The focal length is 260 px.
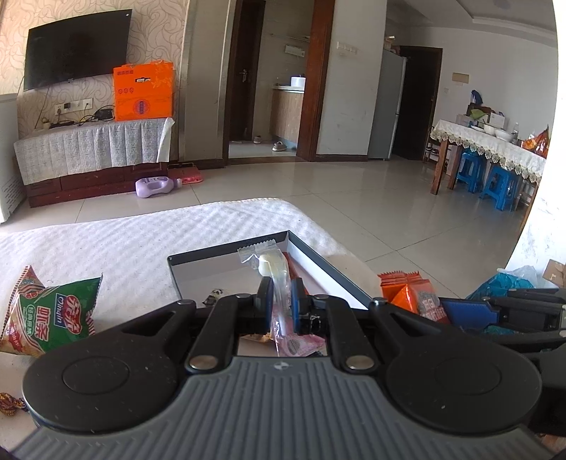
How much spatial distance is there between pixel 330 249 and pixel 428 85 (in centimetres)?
445.5

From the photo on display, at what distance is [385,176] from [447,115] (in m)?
2.093

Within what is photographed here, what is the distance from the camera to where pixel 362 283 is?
0.339 metres

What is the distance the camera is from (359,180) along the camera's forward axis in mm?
2393

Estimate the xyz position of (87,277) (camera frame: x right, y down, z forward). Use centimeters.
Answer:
(-26.8, 7.7, 28.4)

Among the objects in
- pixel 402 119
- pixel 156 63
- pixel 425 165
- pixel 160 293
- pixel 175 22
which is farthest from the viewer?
pixel 402 119

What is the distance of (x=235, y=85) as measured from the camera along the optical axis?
10.345 feet

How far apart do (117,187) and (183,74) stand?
1.007m

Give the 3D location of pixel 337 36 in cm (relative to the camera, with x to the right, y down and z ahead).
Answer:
(56.5, -190.4, 218.6)

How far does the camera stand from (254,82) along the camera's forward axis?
320.5 centimetres

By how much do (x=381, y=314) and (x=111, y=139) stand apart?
1.825 meters

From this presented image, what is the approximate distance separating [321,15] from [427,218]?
87.71 inches

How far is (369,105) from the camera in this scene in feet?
9.186

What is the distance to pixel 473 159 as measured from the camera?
263.9 cm

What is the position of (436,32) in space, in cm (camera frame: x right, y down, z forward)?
(259.0, -318.7, 299.2)

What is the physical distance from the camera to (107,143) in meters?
1.388

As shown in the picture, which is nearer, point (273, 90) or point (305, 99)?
point (305, 99)

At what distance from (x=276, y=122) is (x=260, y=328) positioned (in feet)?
11.859

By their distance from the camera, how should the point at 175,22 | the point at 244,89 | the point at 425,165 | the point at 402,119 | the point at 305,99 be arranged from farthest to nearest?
the point at 402,119 → the point at 425,165 → the point at 244,89 → the point at 305,99 → the point at 175,22

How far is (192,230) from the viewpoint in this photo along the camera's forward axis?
424 mm

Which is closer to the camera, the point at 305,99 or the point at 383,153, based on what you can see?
the point at 305,99

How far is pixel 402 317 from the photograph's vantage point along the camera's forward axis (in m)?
0.083

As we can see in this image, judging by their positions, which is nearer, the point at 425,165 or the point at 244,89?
the point at 244,89
